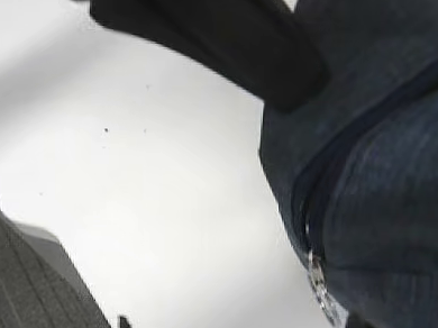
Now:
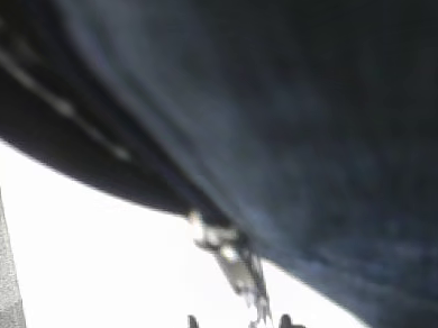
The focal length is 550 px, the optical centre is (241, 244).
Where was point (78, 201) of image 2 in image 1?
[144, 291]
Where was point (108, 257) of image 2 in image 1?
[176, 321]
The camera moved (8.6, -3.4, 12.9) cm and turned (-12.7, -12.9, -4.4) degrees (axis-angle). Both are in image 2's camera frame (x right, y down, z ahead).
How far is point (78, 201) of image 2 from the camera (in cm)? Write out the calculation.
In image 1: (144, 291)
Lens distortion: small
Without the rotation = (144, 291) rotated by (12.7, 12.9, 4.4) degrees = (270, 166)
Disparity in x = 270 − 78 = 192 px
Pixels from centre = 270 − 241 = 29 px
Depth = (focal length × move right − pixels from centre × move ahead) ÷ disparity = (550 × 8.6 − 29 × 12.9) ÷ 192 = (4730 − 374.1) ÷ 192 = 4355.9 ÷ 192 = 22.7 cm
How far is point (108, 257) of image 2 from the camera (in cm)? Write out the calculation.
In image 1: (176, 321)
Lens distortion: small
Without the rotation = (176, 321) rotated by (12.7, 12.9, 4.4) degrees = (300, 198)
Disparity in x = 300 − 108 = 192 px
Pixels from centre = 300 − 241 = 59 px
Depth = (focal length × move right − pixels from centre × move ahead) ÷ disparity = (550 × 8.6 − 59 × 12.9) ÷ 192 = (4730 − 761.1) ÷ 192 = 3968.9 ÷ 192 = 20.7 cm
